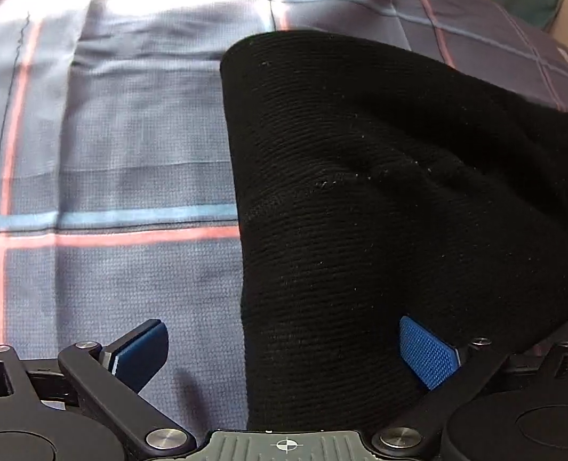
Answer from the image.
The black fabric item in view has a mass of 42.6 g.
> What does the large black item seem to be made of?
Ribbed knit fabric
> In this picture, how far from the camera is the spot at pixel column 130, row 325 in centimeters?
16.3
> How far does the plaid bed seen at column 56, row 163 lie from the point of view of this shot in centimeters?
17.4
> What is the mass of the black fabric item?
42.6 g
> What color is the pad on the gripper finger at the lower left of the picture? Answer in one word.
Blue
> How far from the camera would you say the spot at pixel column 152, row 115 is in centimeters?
19.7
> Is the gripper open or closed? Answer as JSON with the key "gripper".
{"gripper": "open"}
